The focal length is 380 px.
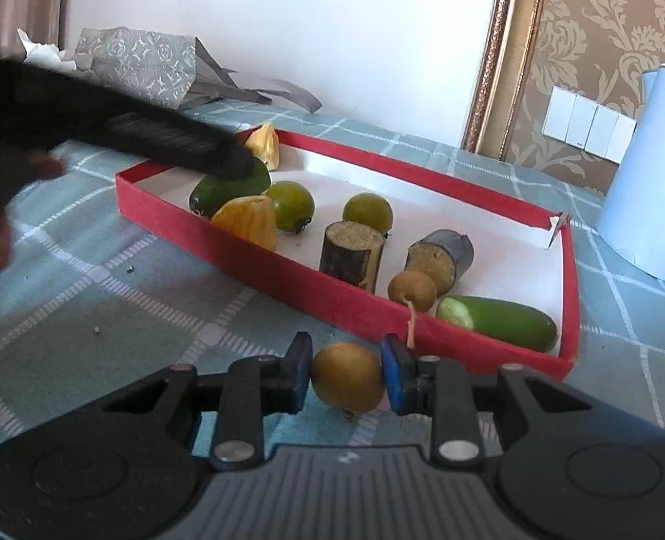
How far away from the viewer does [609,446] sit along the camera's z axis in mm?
49

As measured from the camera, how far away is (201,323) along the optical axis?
195 mm

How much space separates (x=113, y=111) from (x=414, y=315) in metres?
0.142

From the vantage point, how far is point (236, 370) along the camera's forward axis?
8.8cm

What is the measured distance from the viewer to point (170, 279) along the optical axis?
0.218 metres

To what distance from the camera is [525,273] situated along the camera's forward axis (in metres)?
0.265

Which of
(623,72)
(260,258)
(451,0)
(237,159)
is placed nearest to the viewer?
(237,159)

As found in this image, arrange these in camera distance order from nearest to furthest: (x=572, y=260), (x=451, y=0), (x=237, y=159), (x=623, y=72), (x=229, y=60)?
1. (x=237, y=159)
2. (x=572, y=260)
3. (x=623, y=72)
4. (x=451, y=0)
5. (x=229, y=60)

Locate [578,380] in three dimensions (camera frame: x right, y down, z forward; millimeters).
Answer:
(144, 68, 186)

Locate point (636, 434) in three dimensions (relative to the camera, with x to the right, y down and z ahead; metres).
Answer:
(0.056, 0.032, 0.049)

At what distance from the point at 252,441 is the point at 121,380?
0.126m

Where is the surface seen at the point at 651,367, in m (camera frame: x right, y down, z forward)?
(0.225, 0.074, 0.196)

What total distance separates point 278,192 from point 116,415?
21.4 cm

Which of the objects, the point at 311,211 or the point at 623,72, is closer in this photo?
the point at 311,211

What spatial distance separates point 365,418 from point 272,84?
1.863 feet

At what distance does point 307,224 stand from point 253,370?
7.47 inches

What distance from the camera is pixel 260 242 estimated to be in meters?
0.225

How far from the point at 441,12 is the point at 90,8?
1016 mm

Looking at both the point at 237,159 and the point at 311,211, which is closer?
the point at 237,159

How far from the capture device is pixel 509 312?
178mm

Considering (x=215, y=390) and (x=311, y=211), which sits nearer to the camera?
(x=215, y=390)

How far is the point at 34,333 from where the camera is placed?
160mm

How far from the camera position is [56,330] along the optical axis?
166mm
